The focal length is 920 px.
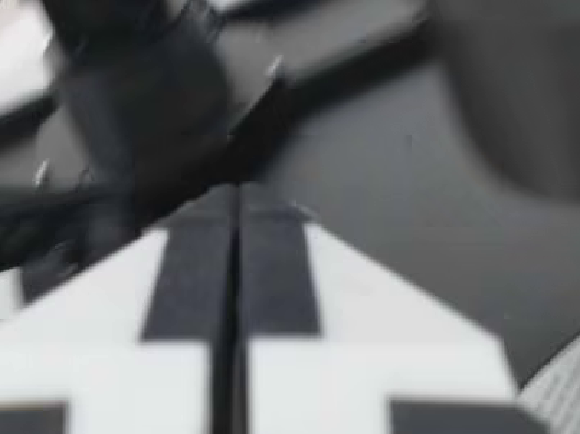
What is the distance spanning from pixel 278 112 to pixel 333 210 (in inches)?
5.29

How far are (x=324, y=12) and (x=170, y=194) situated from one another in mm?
253

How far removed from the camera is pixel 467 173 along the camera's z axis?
562 mm

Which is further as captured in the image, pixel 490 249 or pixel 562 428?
pixel 490 249

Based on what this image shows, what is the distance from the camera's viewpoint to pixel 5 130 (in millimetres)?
847

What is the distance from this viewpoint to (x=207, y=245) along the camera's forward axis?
0.093 metres

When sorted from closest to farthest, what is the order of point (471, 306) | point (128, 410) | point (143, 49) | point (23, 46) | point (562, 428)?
point (128, 410) < point (562, 428) < point (471, 306) < point (143, 49) < point (23, 46)

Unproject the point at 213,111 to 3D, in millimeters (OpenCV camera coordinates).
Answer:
(-55, -77, 663)

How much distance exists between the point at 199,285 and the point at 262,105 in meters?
0.591

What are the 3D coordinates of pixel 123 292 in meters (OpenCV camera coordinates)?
(-0.015, 0.007, 0.082)

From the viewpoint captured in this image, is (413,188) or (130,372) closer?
(130,372)

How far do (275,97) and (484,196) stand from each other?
20.0 centimetres

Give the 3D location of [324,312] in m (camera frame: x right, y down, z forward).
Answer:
(0.003, 0.008, 0.079)

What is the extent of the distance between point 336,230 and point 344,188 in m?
0.044

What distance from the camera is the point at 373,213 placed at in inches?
22.15

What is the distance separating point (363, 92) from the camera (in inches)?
26.76

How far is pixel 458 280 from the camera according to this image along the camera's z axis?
49.3 cm

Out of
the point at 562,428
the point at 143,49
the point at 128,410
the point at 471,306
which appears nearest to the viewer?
the point at 128,410

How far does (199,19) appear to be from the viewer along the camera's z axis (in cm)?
65.9

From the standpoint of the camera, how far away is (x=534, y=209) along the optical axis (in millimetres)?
515

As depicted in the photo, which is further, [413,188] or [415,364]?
[413,188]

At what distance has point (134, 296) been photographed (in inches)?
3.20

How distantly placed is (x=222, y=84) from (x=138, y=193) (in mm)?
102
